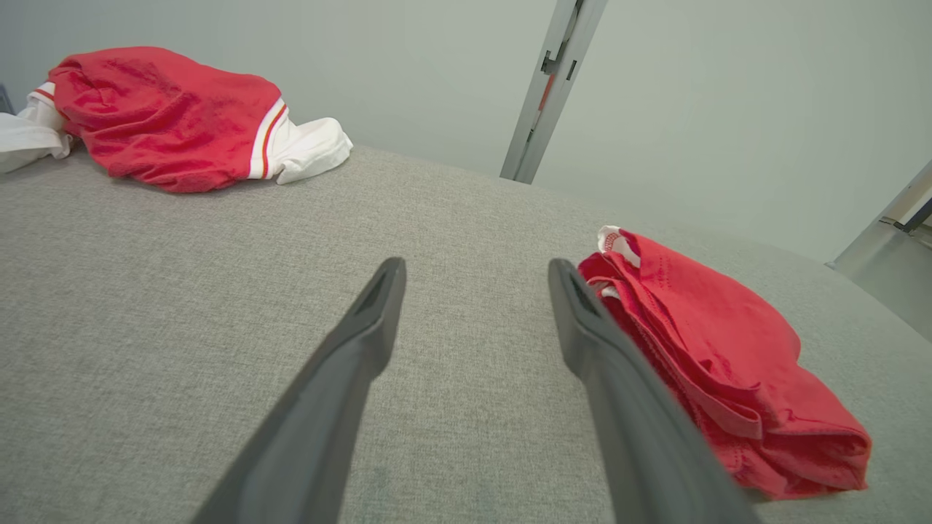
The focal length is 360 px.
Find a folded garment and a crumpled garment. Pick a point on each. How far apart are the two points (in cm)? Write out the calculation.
Folded garment: at (713, 356), depth ≈ 18.6 cm
Crumpled garment: at (167, 117), depth ≈ 27.4 cm
Offset in the image plane ≈ 40.5 cm
Depth offset = 27.4 − 18.6 = 8.8 cm
Straight-line distance = √(offset in the image plane² + depth offset²) = √(40.5² + 8.8²) = 41.4 cm
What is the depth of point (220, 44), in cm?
58.9
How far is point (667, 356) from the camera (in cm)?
18.5
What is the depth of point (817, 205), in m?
0.852
